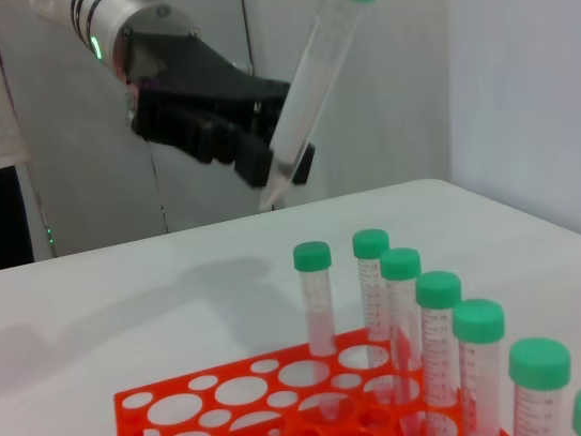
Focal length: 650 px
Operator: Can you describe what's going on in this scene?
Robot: A robot arm with a black gripper is holding a clear tube above a white tabletop. Below it is a red rack with round holes, with several capped tubes standing in it. Pale grey panels or walls fill the background.
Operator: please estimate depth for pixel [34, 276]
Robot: Close to 0.71 m.
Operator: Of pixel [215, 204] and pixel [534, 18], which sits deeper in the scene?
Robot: I think pixel [215, 204].
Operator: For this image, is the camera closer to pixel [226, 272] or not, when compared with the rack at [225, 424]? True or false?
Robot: false
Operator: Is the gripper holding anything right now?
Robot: Yes, it is holding a clear plastic tube with a pointed bottom end.
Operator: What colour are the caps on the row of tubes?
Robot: Green.
